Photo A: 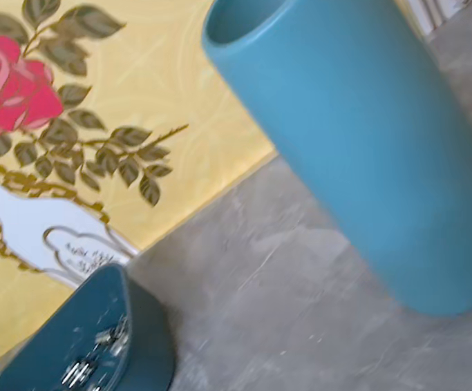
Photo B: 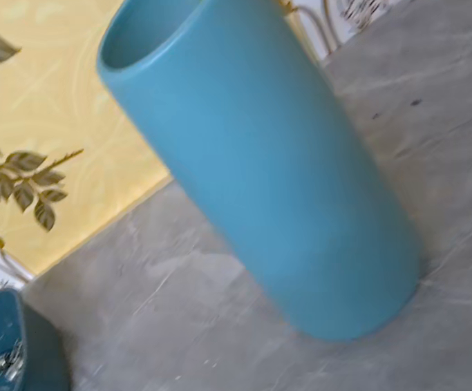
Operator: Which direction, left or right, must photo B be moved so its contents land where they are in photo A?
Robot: Right.
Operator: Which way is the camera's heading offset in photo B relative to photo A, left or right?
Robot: Right.
